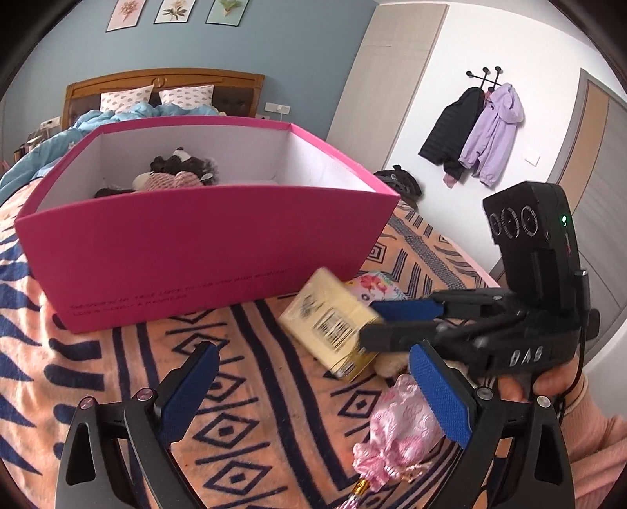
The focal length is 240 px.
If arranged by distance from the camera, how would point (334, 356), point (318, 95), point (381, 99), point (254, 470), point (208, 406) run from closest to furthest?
point (254, 470) < point (208, 406) < point (334, 356) < point (381, 99) < point (318, 95)

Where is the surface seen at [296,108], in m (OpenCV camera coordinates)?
(-0.180, -1.582, 1.870)

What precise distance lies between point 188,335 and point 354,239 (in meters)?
0.158

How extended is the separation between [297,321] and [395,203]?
132 mm

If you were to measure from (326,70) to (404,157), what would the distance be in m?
1.187

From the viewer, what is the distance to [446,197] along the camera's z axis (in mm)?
1395

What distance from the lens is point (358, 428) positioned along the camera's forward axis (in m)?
0.146

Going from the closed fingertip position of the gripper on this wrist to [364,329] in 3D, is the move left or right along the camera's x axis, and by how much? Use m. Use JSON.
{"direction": "right", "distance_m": 0.028}

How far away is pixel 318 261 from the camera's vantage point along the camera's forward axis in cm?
20.6

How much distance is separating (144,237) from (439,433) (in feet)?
0.741

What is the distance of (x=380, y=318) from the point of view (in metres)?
0.164

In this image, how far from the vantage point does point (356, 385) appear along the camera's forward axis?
0.173 meters

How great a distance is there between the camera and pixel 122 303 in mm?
126

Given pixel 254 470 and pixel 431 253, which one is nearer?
pixel 254 470

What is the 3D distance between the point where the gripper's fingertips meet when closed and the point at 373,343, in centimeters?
3.4

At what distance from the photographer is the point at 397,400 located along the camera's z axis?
142 millimetres

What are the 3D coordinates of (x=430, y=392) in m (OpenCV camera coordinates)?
(0.047, 0.048, 0.082)

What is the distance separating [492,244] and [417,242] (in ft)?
3.978

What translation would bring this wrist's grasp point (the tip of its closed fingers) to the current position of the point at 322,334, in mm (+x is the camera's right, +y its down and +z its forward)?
(6, 7, 39)

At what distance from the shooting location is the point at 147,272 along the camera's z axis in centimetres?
12.4

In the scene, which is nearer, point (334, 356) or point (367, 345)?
point (367, 345)

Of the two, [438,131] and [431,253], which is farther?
[438,131]

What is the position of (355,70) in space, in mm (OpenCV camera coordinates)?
(387, -1991, 1681)

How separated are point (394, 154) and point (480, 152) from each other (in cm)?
77.3

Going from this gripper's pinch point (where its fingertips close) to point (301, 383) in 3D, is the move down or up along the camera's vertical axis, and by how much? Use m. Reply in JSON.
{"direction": "down", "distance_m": 0.042}

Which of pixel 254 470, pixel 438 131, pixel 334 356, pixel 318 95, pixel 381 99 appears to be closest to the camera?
pixel 254 470

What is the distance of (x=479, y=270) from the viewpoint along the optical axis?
1.446 feet
